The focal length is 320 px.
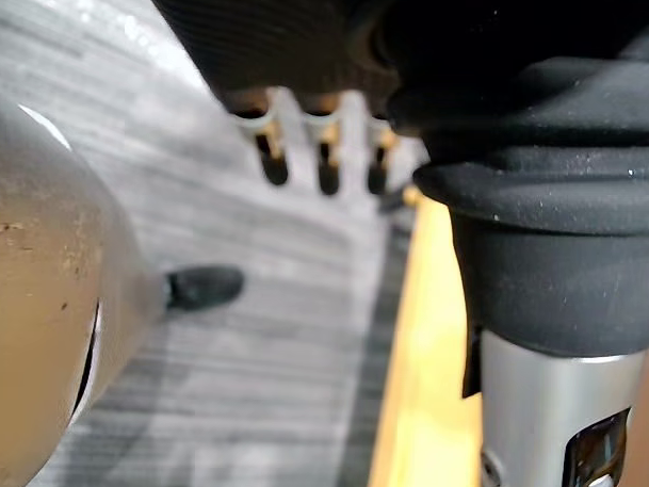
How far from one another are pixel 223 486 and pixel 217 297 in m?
0.276

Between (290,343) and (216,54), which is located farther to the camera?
(290,343)

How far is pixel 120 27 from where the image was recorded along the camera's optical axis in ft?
1.661

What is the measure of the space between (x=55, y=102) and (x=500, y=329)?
60.1 centimetres

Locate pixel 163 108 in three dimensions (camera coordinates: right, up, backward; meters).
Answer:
(-0.245, 0.206, -0.513)

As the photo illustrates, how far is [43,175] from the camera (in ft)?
0.369

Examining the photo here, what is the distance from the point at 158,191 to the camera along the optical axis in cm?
49.3

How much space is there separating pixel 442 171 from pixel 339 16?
0.040m

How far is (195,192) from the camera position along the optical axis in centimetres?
51.4

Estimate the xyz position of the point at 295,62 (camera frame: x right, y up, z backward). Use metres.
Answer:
(-0.008, 0.049, -0.090)

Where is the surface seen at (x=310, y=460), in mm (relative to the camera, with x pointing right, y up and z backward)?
(-22, -361, -520)

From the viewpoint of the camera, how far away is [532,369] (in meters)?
0.057

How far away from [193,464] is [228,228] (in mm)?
349

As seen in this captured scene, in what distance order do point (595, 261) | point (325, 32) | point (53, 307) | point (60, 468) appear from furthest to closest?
1. point (60, 468)
2. point (53, 307)
3. point (325, 32)
4. point (595, 261)

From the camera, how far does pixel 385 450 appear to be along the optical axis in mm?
406

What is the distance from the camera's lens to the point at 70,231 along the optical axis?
4.68 inches

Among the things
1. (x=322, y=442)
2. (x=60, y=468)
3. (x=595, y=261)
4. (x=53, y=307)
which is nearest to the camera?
(x=595, y=261)

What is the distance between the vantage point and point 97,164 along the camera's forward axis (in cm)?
46.8

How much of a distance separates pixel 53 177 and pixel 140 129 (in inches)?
17.37

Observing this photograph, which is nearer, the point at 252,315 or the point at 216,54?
the point at 216,54

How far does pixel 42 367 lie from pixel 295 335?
45.7cm

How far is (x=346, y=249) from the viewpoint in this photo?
0.606 meters
